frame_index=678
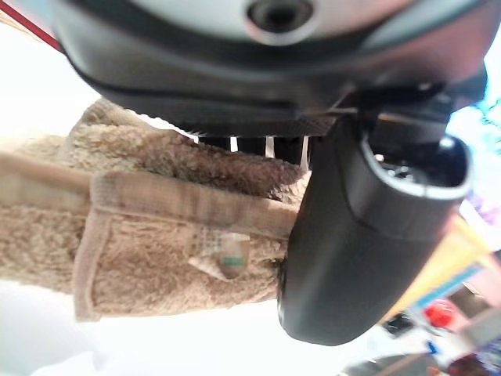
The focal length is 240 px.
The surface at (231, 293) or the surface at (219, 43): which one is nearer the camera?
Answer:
surface at (219, 43)
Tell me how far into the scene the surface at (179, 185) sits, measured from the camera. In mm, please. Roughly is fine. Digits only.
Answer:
77
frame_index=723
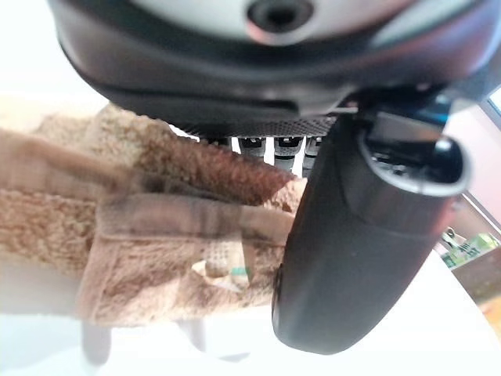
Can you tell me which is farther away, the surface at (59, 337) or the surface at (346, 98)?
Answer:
surface at (59, 337)
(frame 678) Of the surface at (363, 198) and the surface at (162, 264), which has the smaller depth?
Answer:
surface at (363, 198)
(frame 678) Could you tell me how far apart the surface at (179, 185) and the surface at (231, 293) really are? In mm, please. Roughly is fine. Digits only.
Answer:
44
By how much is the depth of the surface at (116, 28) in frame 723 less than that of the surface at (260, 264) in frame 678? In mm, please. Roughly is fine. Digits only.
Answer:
46
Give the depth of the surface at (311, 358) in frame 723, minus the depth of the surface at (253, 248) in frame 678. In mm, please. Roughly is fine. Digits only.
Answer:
65
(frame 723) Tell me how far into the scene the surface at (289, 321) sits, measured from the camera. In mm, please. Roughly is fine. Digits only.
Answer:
82
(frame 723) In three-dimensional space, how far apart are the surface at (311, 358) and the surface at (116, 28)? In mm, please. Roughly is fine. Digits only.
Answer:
173
